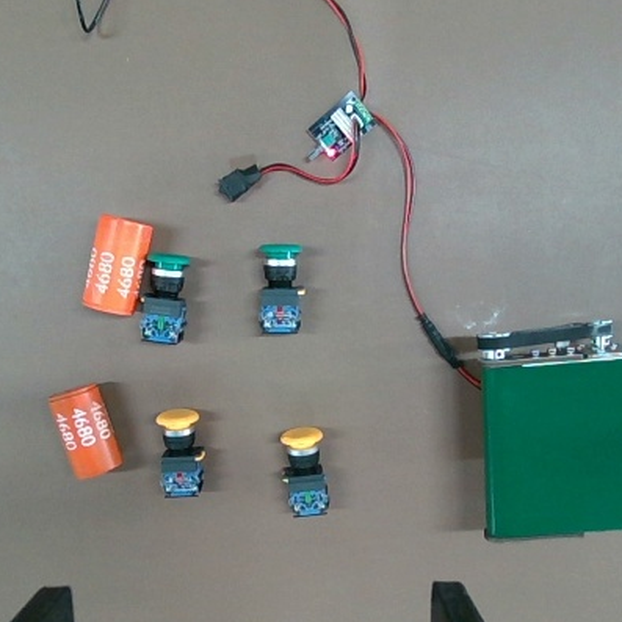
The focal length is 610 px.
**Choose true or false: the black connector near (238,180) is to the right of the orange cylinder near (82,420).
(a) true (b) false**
(a)

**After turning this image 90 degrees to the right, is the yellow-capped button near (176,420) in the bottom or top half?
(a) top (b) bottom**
(a)

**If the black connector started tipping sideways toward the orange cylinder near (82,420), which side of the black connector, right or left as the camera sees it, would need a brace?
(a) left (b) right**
(a)

